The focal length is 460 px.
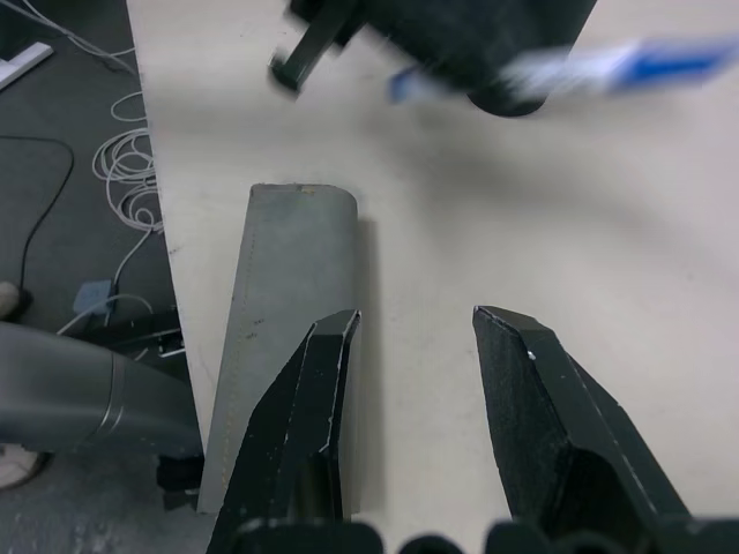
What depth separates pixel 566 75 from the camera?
0.16 meters

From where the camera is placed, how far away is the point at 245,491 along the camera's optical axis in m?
0.06

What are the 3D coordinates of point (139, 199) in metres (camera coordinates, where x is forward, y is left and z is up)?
(1.076, 0.538, 0.191)

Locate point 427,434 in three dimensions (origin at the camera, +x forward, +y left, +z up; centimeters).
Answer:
(18.3, -2.5, -6.3)

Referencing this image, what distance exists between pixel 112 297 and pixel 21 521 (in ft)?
1.35

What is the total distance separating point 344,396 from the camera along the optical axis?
0.229 ft

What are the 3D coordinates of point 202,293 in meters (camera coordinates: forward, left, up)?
(0.213, 0.076, -0.007)

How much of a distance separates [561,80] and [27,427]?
1.390 ft

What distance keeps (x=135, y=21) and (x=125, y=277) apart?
29.48 inches

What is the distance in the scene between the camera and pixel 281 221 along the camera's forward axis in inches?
8.04

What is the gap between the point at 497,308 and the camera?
100mm

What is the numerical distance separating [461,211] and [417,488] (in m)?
0.14

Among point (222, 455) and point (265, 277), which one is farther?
point (265, 277)

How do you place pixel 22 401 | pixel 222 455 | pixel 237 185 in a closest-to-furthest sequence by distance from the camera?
pixel 222 455
pixel 237 185
pixel 22 401

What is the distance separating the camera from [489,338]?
3.75 inches

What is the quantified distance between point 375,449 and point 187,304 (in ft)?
0.35

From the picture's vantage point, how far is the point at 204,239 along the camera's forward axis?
229 mm

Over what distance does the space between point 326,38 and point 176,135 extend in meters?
0.14

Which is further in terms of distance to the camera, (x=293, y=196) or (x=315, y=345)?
(x=293, y=196)

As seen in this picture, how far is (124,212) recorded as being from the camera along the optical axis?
105.4 centimetres

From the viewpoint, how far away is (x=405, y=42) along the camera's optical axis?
161 mm

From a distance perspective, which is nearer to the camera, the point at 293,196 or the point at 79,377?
the point at 293,196

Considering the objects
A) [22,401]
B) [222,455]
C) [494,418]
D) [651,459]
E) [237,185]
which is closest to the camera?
[651,459]
